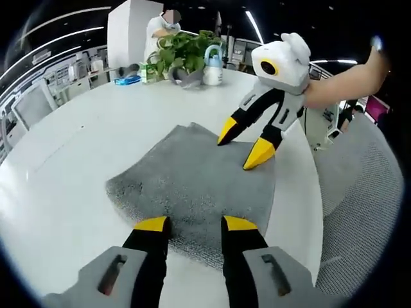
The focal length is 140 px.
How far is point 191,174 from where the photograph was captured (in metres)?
0.17

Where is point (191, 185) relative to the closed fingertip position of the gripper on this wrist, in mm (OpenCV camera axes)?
(-8, -17, 31)

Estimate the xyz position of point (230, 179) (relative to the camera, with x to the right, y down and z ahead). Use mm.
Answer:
(37, 29, 164)

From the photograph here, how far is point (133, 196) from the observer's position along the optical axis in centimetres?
13.4

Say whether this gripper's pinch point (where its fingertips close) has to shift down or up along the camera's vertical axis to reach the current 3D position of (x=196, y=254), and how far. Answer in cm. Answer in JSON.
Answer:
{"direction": "down", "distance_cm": 3.4}

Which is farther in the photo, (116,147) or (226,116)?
(226,116)

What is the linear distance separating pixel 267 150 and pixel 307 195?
0.12 meters

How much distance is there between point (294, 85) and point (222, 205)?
0.17 meters

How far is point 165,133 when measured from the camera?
264mm

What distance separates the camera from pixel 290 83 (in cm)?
13.0

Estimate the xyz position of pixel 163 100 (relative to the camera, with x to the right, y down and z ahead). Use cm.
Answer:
(-11.8, -17.9, 40.1)

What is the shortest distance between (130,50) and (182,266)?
11.167 ft

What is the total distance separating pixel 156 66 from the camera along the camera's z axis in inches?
20.48

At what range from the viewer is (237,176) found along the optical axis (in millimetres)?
169

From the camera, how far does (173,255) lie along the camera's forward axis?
0.11m

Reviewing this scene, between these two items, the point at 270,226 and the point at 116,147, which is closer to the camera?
the point at 270,226

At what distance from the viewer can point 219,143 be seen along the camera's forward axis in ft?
0.71

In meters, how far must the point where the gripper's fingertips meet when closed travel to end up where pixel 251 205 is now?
0.07

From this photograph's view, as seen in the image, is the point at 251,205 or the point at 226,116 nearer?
the point at 251,205

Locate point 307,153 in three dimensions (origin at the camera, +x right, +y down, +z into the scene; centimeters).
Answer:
(27.2, -0.6, 26.4)

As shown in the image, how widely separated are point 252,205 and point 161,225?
104 mm

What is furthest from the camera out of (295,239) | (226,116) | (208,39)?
(208,39)

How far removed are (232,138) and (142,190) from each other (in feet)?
0.52

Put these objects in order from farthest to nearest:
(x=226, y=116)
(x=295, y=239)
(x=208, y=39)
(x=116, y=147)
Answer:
1. (x=208, y=39)
2. (x=226, y=116)
3. (x=116, y=147)
4. (x=295, y=239)

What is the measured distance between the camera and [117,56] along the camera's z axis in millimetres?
2123

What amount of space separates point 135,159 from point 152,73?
54.3cm

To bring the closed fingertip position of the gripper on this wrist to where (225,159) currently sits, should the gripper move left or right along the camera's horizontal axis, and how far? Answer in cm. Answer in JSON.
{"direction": "right", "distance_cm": 3.8}
